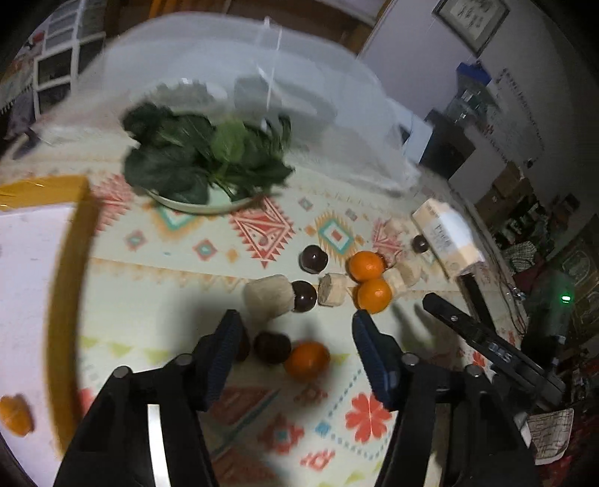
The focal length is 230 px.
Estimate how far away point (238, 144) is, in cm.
20.6
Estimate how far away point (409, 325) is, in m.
0.242
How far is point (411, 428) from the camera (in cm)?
4.4
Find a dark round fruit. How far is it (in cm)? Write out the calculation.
Pixel: (273, 347)
Opposite edges: (252, 346), (291, 351)
Size in pixels = sqrt((291 - 252)**2 + (351 - 346)**2) = 39 px
True size ~ 2.8 cm
Depth = focal length * true size / size in pixels = 230 * 2.8 / 39 = 16.5 cm
